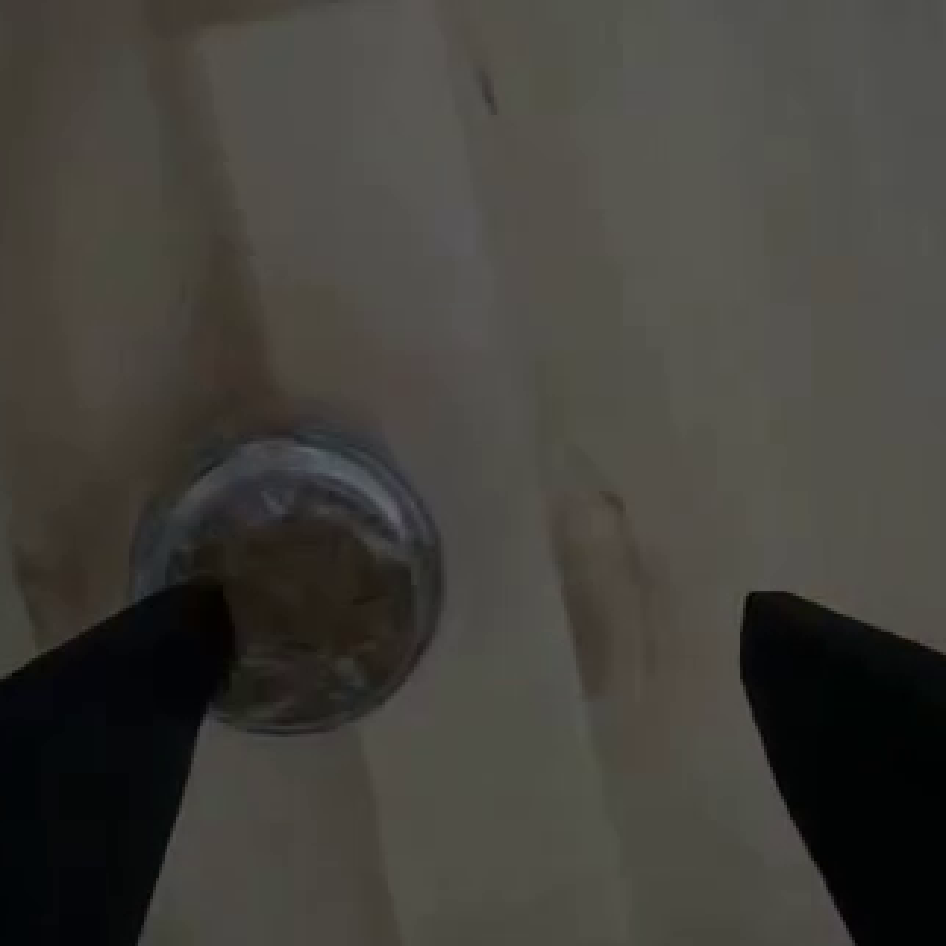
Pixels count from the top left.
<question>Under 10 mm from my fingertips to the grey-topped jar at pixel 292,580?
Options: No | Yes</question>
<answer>No</answer>
